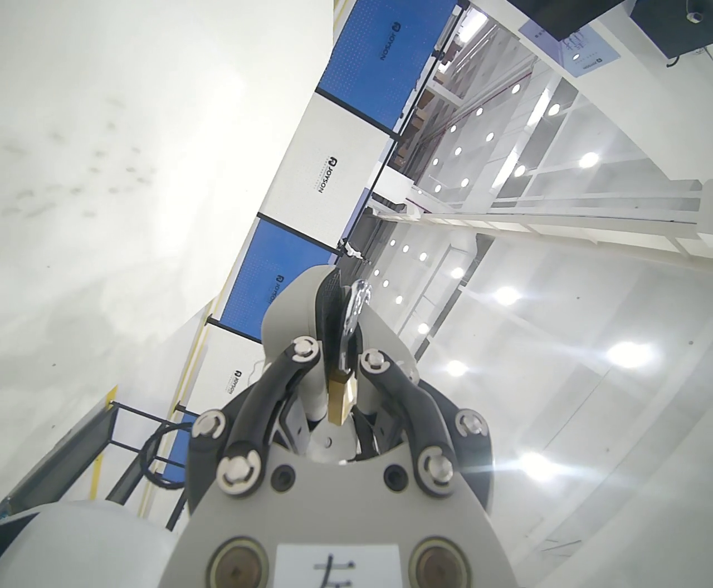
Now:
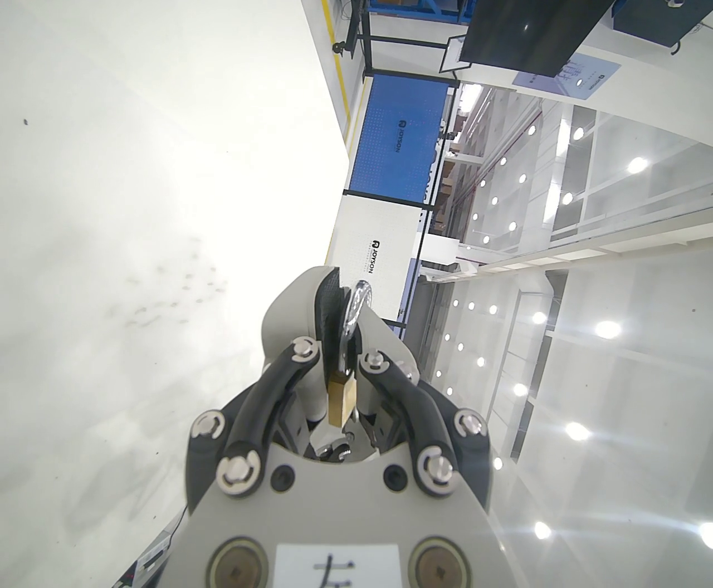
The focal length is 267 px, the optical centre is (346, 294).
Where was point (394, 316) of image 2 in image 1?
[335, 242]
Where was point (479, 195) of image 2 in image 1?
[446, 140]
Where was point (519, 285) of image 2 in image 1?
[451, 240]
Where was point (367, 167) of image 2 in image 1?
[345, 65]
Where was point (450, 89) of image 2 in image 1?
[457, 8]
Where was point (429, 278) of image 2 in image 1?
[375, 212]
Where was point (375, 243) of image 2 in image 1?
[332, 160]
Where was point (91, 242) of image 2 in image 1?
out of view
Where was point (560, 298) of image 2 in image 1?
[479, 260]
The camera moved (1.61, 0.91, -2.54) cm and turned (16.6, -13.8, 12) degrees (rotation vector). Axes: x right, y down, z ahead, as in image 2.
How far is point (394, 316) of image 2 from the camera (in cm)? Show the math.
Same point in image 1: (335, 242)
Lens distortion: small
Without the rotation = (335, 242) rotated by (-16.6, 13.8, -12) degrees = (397, 316)
Parallax in x = 397 − 394 = 3 px, too small to triangulate
Estimated depth ≈ 328.0 cm
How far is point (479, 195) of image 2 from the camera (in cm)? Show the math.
Same point in image 1: (446, 140)
Lens distortion: small
Without the rotation = (446, 140) rotated by (-16.6, 13.8, -12) degrees = (481, 197)
Parallax in x = 481 − 479 = 2 px, too small to triangulate
Estimated depth ≈ 774.5 cm
